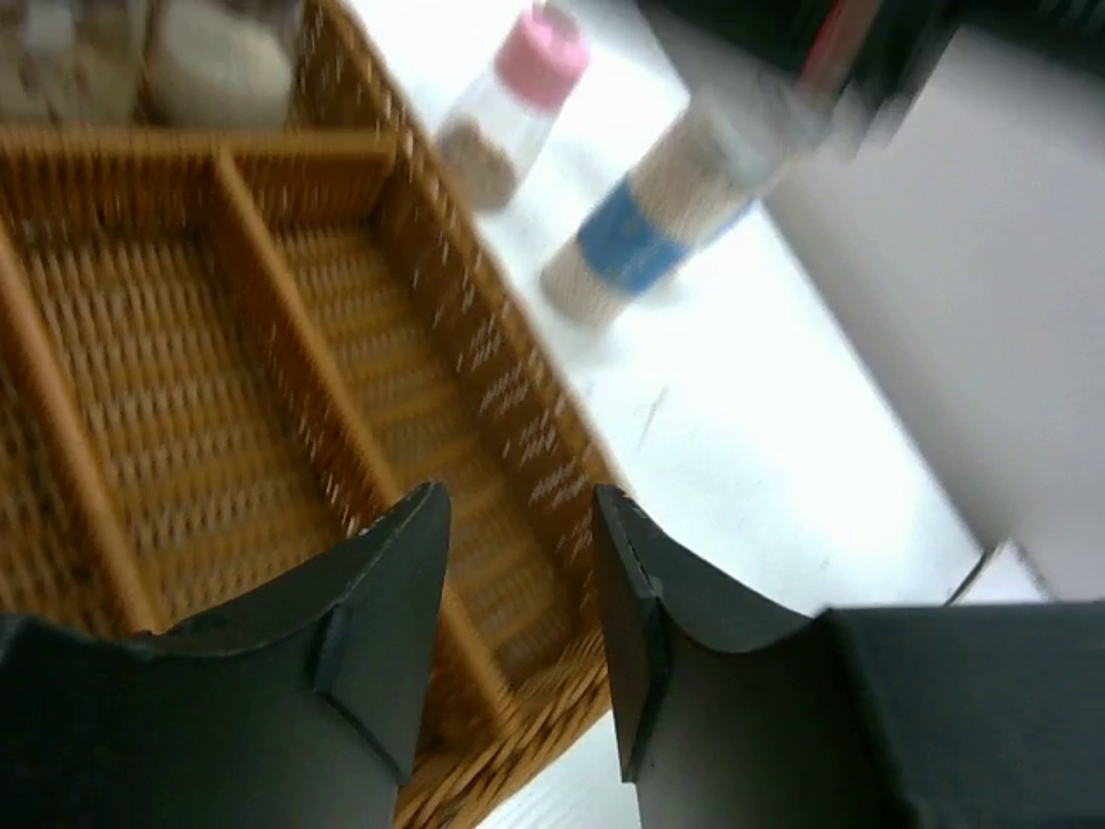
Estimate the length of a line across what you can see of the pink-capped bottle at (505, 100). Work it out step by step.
True size ≈ 5.0 cm
Edge pixels: (475, 81), (549, 129)
Size in pixels = sqrt((549 - 475)^2 + (129 - 81)^2) = 88 px
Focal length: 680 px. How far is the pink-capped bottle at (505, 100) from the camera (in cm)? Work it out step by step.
Distance = focal length * true size / size in pixels = 680 * 5.0 / 88 = 38.6 cm
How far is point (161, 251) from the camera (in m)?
0.293
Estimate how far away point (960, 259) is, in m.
0.603
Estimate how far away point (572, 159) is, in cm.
51.6
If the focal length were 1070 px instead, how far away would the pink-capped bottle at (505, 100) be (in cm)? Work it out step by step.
Distance = focal length * true size / size in pixels = 1070 * 5.0 / 88 = 60.8 cm
